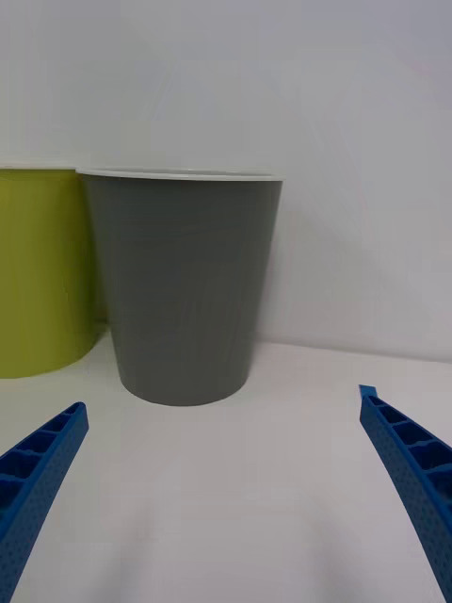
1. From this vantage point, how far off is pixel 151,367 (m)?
~0.371 meters.
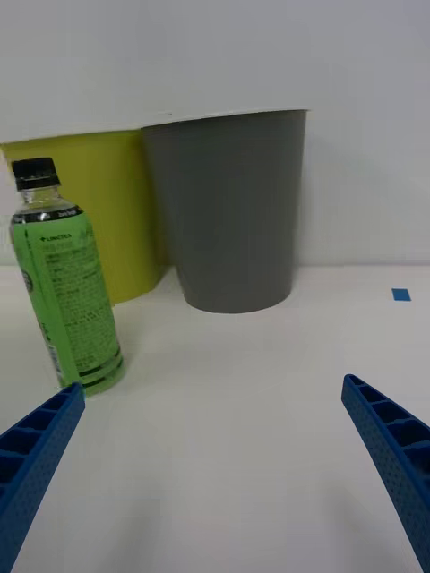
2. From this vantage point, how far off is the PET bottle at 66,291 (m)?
~0.284 meters.
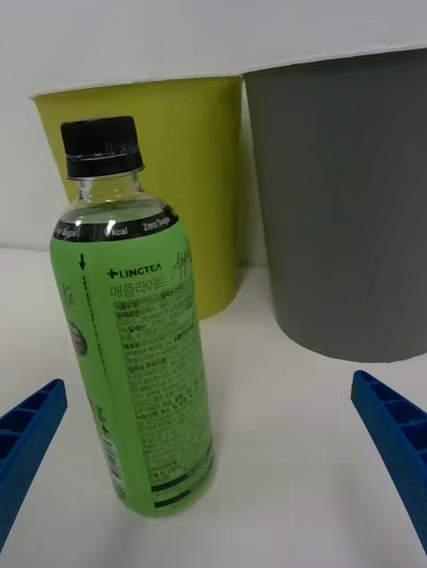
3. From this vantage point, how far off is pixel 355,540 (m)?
~0.201 meters.
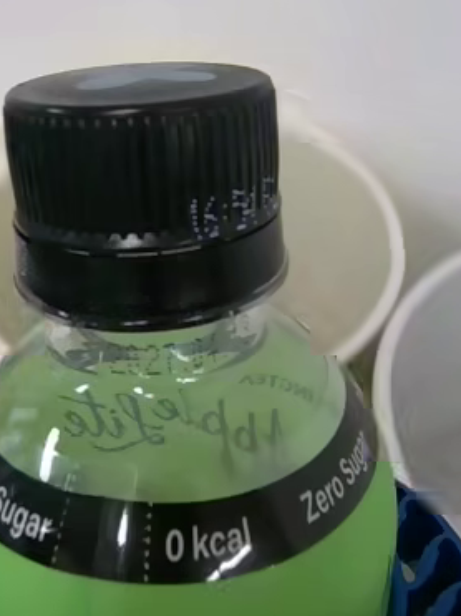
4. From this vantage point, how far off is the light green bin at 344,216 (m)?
~0.338 meters.
